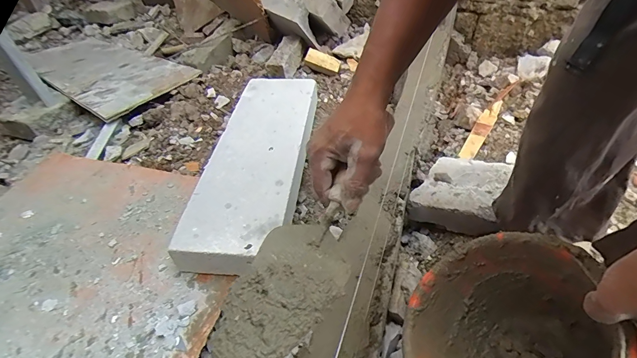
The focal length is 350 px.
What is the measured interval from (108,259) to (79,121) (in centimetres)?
65.0

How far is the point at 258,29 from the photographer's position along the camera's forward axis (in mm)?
1358

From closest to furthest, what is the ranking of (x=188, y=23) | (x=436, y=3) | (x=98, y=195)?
(x=436, y=3) < (x=98, y=195) < (x=188, y=23)

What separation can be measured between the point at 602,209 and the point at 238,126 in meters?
0.73

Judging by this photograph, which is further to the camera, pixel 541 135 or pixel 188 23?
pixel 188 23

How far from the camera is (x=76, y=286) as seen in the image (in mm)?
662

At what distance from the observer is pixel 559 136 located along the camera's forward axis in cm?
45.9

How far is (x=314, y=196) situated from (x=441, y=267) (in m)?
0.45

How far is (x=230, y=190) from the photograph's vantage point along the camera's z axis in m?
0.70

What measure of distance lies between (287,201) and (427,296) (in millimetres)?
307

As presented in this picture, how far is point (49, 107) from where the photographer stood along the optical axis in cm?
112.7

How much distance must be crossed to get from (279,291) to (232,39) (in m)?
1.30

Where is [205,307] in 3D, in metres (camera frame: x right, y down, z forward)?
(-0.195, 0.223, 0.612)

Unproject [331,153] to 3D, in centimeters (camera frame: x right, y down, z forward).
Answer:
(1.3, -2.5, 35.7)

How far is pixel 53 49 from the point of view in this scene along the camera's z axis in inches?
56.20

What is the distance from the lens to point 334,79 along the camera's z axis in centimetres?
121.2

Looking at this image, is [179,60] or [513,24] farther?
[179,60]

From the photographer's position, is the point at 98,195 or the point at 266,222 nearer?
the point at 266,222

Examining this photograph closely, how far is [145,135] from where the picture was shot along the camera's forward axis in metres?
1.05

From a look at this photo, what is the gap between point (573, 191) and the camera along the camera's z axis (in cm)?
52.5

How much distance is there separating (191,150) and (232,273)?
0.44 metres

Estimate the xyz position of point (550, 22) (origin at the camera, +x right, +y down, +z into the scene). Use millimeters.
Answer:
(749, -506, 1146)

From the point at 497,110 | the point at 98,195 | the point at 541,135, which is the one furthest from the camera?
the point at 497,110
